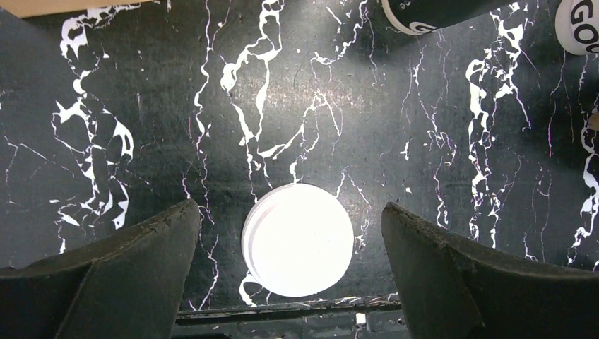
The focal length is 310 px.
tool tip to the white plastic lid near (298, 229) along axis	0.03 metres
